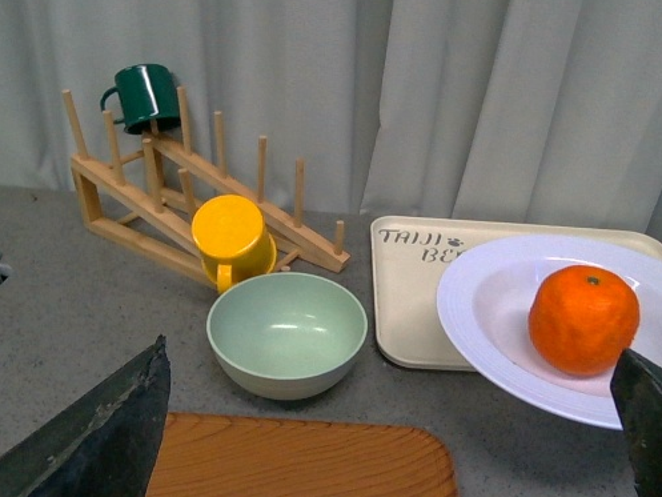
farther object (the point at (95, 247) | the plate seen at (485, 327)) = point at (95, 247)
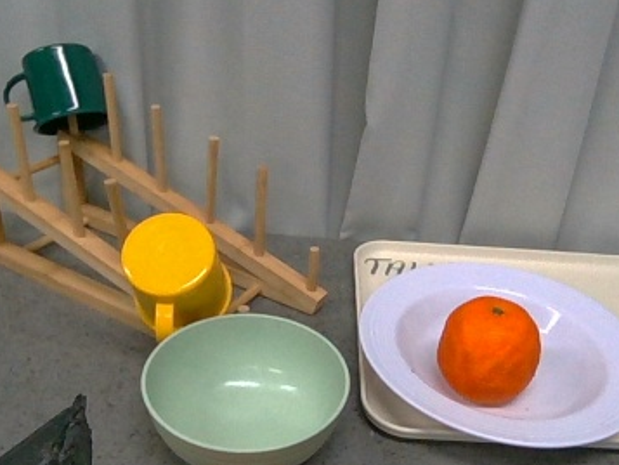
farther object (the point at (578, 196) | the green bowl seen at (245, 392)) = point at (578, 196)
